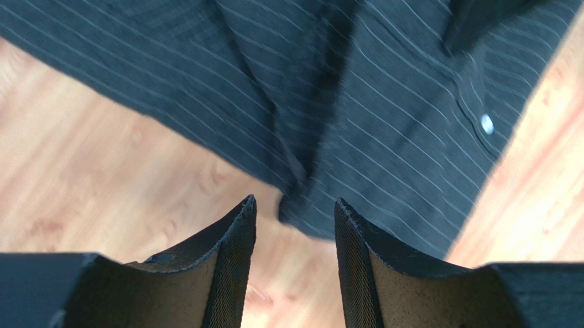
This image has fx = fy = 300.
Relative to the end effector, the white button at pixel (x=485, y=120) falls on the right.
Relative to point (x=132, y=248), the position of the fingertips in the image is higher.
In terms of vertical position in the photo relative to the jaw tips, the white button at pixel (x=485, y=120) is further up.
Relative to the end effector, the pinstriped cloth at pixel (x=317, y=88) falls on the right.
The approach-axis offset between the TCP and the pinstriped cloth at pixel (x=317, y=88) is 11 cm.
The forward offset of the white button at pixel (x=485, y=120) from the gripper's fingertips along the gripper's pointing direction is 10 cm.
